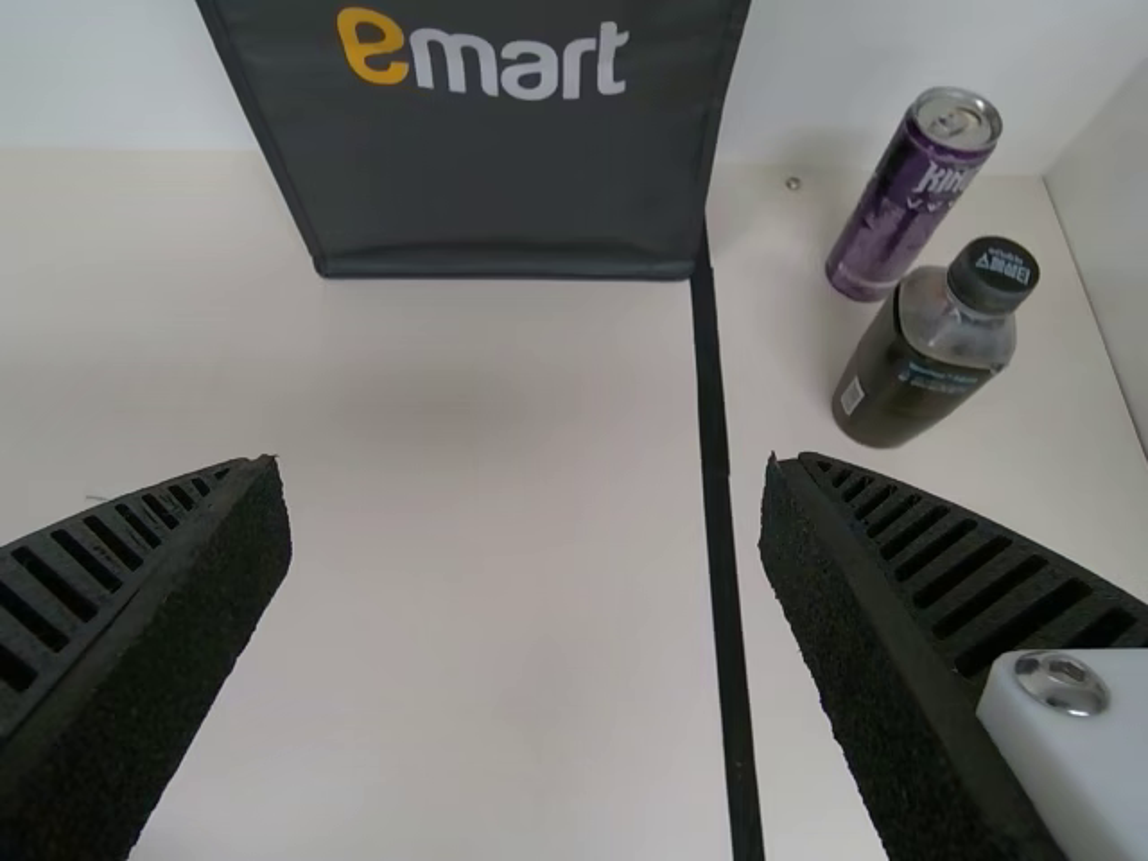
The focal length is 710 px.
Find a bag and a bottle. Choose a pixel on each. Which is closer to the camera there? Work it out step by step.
Bag: pixel (519, 198), depth ≈ 46.7 cm
Bottle: pixel (926, 352), depth ≈ 39.0 cm
Depths: 39.0 < 46.7
Answer: bottle
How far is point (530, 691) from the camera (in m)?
0.417
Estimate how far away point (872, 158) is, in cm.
60.3
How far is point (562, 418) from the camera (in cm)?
49.7
